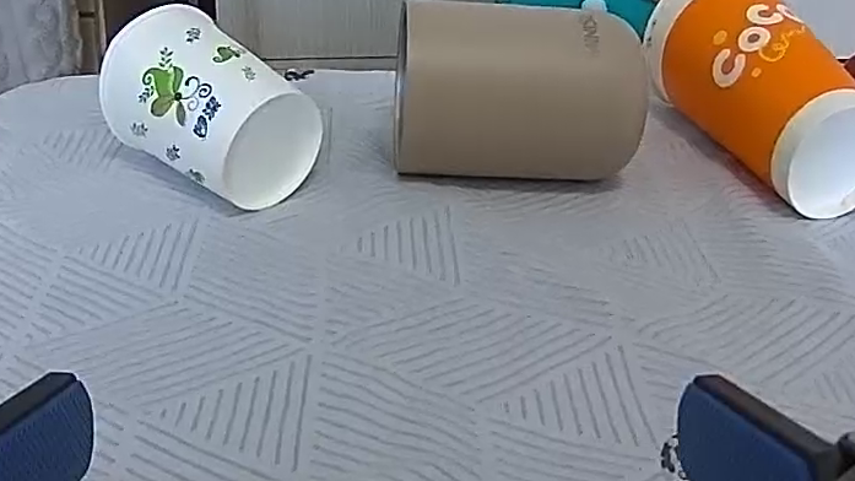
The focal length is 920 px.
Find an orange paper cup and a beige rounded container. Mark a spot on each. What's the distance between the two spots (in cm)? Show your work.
Orange paper cup: pixel (735, 61), depth ≈ 40.6 cm
Beige rounded container: pixel (503, 88), depth ≈ 36.7 cm
Difference in the image plane ≈ 11.9 cm
Depth difference = 40.6 − 36.7 = 3.9 cm
Straight-line distance = √(difference in the image plane² + depth difference²) = √(11.9² + 3.9²) = 12.5 cm
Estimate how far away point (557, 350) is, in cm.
28.8
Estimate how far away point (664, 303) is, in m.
0.314
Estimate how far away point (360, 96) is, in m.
0.483
